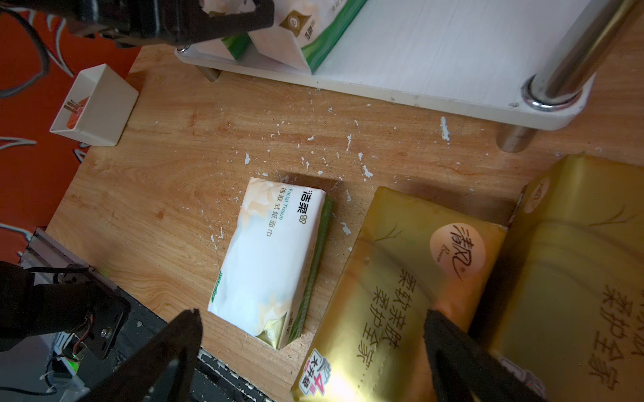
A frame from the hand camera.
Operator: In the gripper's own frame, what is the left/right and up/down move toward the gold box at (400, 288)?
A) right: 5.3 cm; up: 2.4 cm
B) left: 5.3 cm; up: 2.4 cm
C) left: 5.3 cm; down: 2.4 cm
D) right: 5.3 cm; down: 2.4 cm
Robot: D)
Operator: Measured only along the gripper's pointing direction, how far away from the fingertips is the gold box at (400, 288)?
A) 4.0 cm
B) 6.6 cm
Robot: A)
